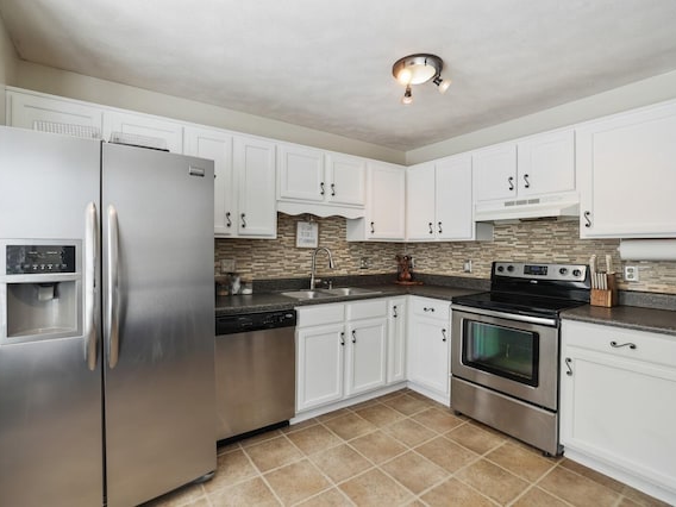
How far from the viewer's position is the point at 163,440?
69.6 inches

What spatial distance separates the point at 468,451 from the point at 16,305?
257 centimetres

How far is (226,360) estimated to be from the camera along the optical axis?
2215mm

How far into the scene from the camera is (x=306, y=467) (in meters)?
2.10

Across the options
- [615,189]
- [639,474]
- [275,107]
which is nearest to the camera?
[639,474]

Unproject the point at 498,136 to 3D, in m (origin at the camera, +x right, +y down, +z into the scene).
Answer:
(1.45, -1.06, 3.24)

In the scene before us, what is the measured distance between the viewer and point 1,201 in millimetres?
1367

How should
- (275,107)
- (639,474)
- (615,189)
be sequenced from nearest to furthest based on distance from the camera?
(639,474) < (615,189) < (275,107)

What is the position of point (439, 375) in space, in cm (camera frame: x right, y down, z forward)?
(84, 101, 294)

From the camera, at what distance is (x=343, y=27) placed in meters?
1.81

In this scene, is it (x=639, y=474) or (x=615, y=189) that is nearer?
(x=639, y=474)

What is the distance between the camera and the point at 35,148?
1.43 metres

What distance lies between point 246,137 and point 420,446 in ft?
8.14

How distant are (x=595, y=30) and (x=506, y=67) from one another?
0.46 meters

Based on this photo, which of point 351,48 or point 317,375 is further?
point 317,375

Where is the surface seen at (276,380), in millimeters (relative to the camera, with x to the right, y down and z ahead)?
(-430, 883, 2446)

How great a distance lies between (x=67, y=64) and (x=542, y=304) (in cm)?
347

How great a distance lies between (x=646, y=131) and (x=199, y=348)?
287 centimetres

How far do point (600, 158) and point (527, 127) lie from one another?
2.70ft

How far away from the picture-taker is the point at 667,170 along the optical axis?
82.5 inches

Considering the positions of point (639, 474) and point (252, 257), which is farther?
point (252, 257)

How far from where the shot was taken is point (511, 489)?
1931 mm

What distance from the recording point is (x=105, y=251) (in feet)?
5.16
